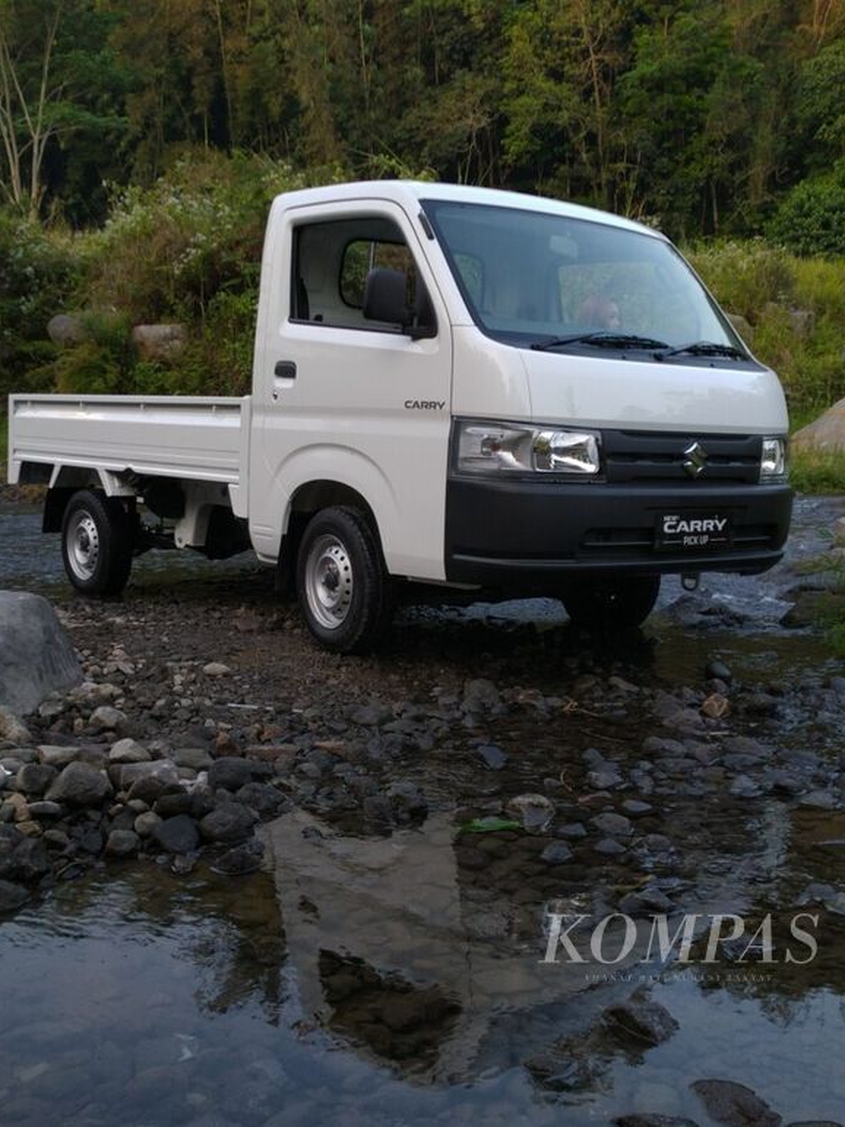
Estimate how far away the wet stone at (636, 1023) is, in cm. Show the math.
Edge pixels: (604, 1012), (676, 1031)
True span ≈ 18.3 cm
Apparent span = √((676 − 604)² + (1031 − 1012)²) = 74 px
Focal length ≈ 1300 px
Distance = focal length × true span / apparent span = 1300 × 18.3 / 74 = 321.5 cm
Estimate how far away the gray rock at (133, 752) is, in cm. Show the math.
Edge pixels: (107, 754), (151, 754)
True span ≈ 16.5 cm
Apparent span = 151 − 107 = 44 px
Distance = focal length × true span / apparent span = 1300 × 16.5 / 44 = 487.5 cm
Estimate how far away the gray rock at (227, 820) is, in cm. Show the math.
Edge pixels: (198, 822), (256, 822)
True span ≈ 19.5 cm
Apparent span = 256 − 198 = 58 px
Distance = focal length × true span / apparent span = 1300 × 19.5 / 58 = 437.1 cm
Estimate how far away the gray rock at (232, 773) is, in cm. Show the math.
Edge pixels: (208, 773), (256, 773)
True span ≈ 18.1 cm
Apparent span = 256 − 208 = 48 px
Distance = focal length × true span / apparent span = 1300 × 18.1 / 48 = 490.2 cm
